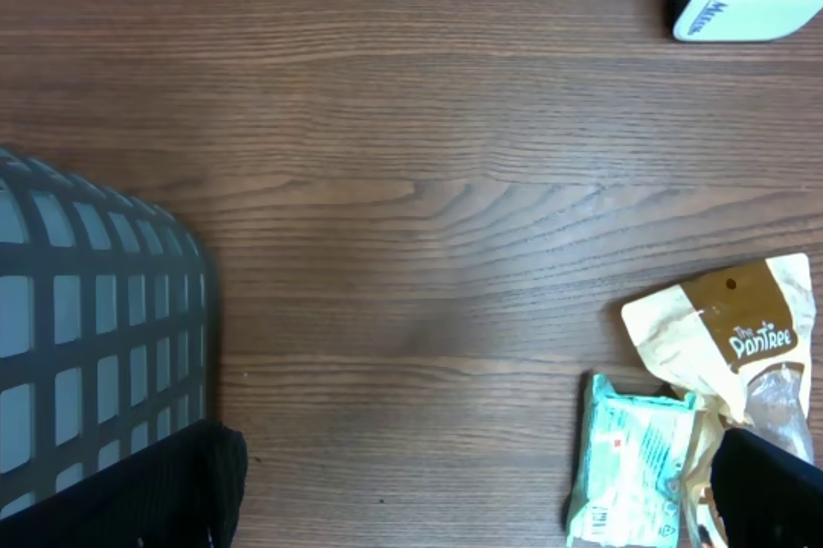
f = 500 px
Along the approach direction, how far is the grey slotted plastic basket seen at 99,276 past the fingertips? around 10.4 centimetres
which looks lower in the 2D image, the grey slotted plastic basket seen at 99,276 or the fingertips the fingertips
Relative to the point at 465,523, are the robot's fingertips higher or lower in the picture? higher
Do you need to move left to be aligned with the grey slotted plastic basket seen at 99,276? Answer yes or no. yes
